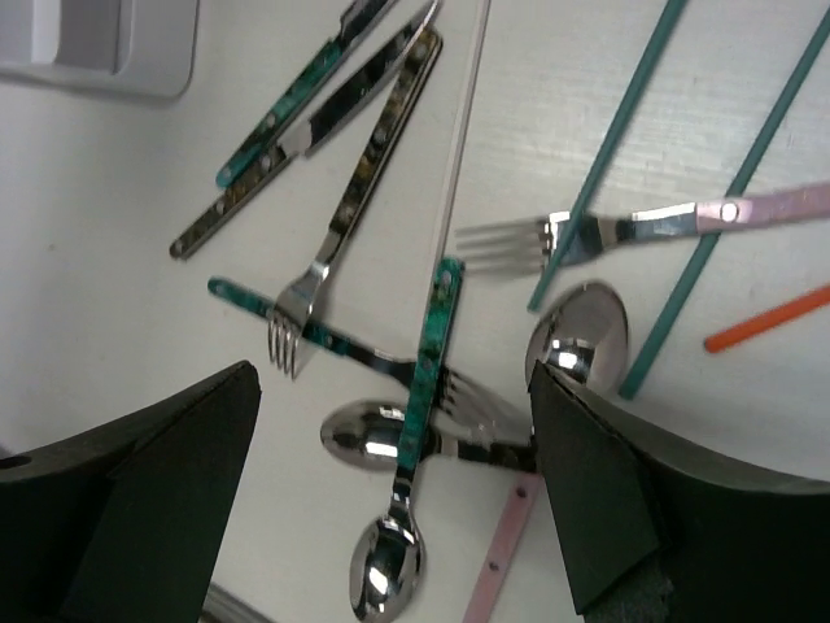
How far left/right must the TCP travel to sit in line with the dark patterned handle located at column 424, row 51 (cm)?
About 1.0cm to the right.

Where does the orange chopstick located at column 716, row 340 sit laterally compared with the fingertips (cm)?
Maybe 13.4cm to the right.

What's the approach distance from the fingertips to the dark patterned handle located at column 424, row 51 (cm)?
18.3cm more.

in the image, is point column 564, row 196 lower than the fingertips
No.

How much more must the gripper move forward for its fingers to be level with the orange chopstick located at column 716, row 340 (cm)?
4.8cm forward.

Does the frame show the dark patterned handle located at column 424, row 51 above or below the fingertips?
The dark patterned handle located at column 424, row 51 appears above the fingertips in the frame.

